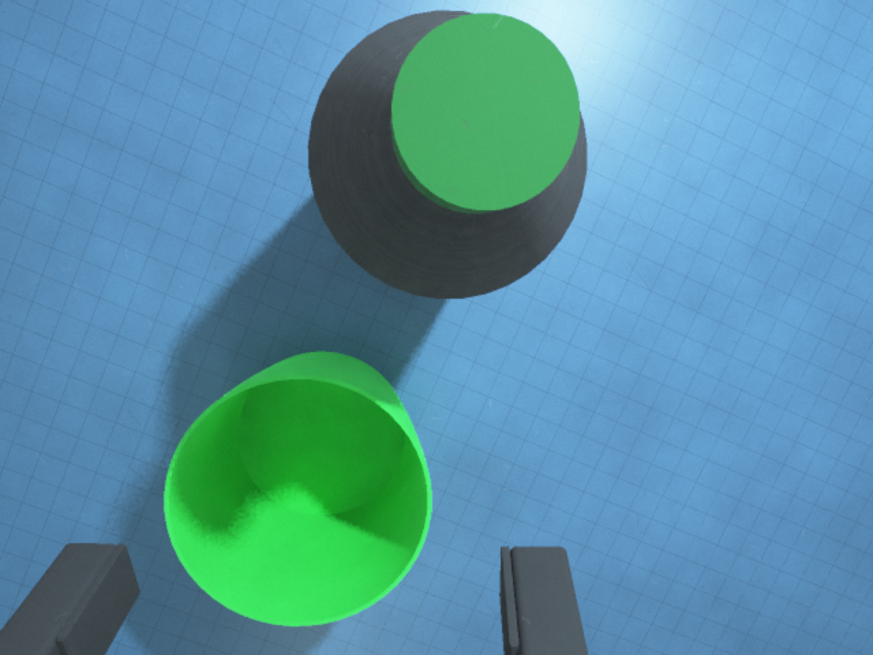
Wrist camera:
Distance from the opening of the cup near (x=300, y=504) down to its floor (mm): 76 millimetres
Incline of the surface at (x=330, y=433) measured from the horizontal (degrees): 0°
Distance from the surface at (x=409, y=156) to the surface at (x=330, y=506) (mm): 234 millimetres
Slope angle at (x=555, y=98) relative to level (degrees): 0°
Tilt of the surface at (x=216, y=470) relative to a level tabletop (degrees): 85°
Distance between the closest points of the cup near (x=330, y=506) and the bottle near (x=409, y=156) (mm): 40 millimetres
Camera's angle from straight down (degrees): 9°
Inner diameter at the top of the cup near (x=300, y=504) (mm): 89 millimetres
